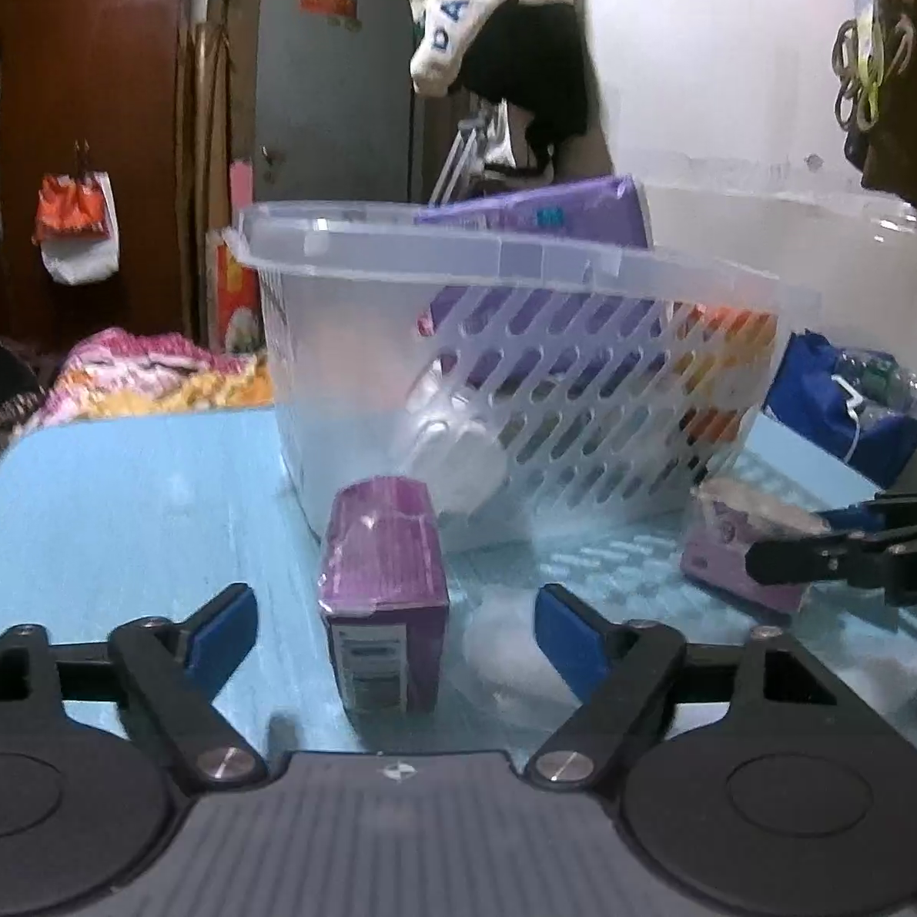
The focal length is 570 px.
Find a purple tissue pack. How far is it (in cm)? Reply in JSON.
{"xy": [383, 591], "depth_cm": 13.0}
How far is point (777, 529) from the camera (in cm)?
18.8
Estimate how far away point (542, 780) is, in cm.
5.7
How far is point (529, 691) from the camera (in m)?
0.17
